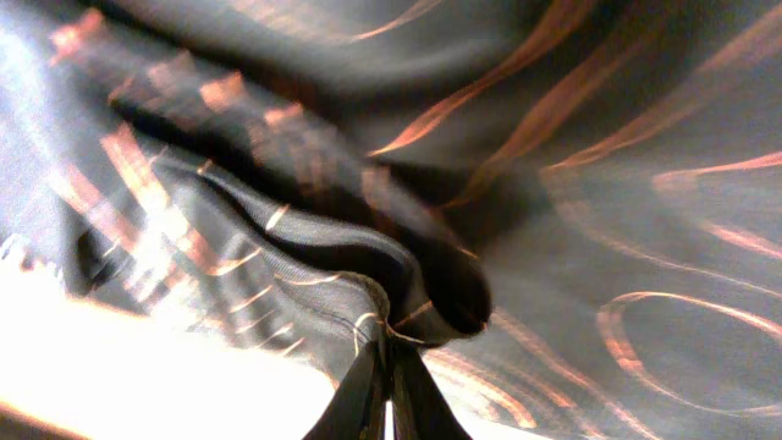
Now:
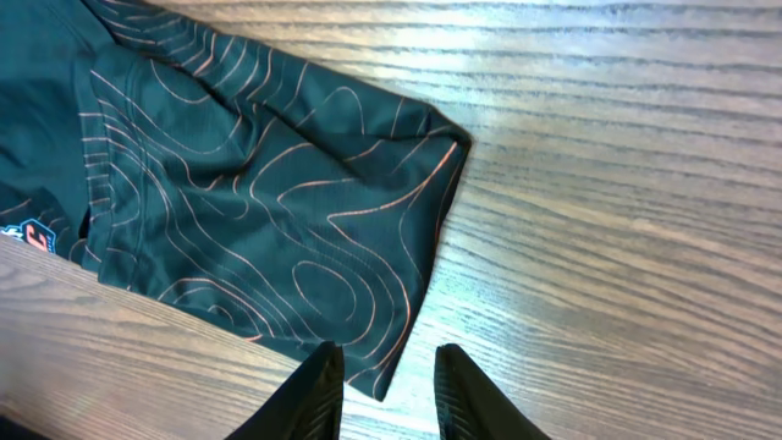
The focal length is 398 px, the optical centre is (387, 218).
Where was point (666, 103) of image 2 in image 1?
out of view
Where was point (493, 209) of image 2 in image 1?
out of view
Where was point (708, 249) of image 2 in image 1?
out of view
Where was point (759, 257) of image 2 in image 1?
out of view
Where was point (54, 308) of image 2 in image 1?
out of view
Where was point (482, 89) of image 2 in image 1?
out of view
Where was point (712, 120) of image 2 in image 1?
out of view
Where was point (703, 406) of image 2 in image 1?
out of view
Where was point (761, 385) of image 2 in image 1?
out of view
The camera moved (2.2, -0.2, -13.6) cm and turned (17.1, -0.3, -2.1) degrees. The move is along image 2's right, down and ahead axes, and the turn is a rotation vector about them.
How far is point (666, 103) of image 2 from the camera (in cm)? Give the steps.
Match in image 1: out of view, so can't triangulate
Depth by eye ≈ 16.5 cm
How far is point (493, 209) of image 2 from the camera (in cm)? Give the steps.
Match in image 1: out of view, so can't triangulate
Depth by eye ≈ 20.1 cm
